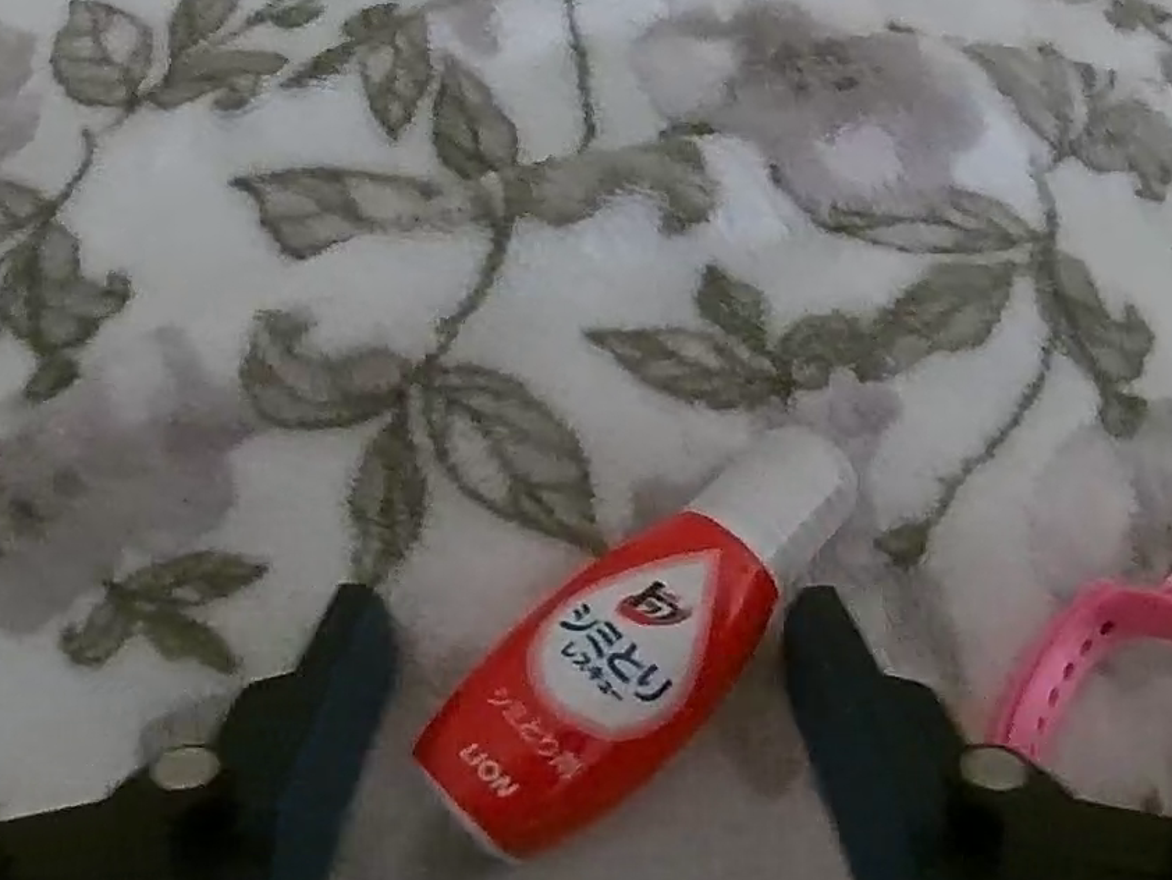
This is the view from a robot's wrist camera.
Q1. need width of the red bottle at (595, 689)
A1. 0.026 meters

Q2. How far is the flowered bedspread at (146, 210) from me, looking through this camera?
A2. 0.154 meters

